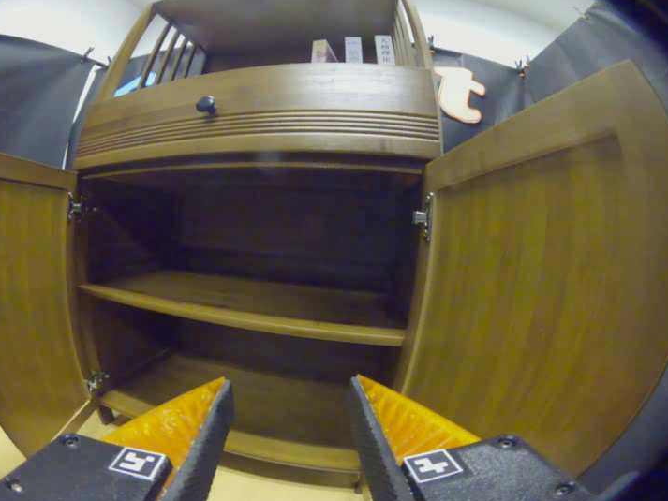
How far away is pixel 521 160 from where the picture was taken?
150 millimetres

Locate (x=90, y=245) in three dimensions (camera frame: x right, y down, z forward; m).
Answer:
(-0.431, -0.016, 0.403)

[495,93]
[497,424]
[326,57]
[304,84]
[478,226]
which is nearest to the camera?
[497,424]

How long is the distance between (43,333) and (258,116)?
51.5cm

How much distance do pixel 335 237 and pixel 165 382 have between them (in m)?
0.55

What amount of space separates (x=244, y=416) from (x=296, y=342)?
25.1 cm

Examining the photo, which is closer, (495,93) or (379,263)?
(379,263)

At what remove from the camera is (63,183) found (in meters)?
0.32

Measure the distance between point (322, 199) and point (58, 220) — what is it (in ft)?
1.79

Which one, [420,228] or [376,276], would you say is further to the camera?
[376,276]

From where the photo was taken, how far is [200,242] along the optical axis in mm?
681

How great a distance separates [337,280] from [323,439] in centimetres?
38.9

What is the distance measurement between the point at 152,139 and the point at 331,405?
658 millimetres

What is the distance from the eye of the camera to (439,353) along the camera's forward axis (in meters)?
0.25

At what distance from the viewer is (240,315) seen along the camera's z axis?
0.36m

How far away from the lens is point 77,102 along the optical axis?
0.79 meters

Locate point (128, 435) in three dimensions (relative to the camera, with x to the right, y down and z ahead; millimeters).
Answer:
(-72, 78, 69)

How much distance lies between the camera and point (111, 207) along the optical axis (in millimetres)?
452

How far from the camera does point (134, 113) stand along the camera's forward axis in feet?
1.09

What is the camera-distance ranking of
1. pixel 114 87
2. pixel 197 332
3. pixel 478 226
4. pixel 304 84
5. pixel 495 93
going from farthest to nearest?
pixel 495 93 → pixel 197 332 → pixel 114 87 → pixel 304 84 → pixel 478 226

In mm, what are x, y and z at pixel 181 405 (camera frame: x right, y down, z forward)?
(-66, 78, 103)

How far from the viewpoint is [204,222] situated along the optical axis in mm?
681

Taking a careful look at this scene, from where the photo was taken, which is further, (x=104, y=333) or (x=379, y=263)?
(x=379, y=263)
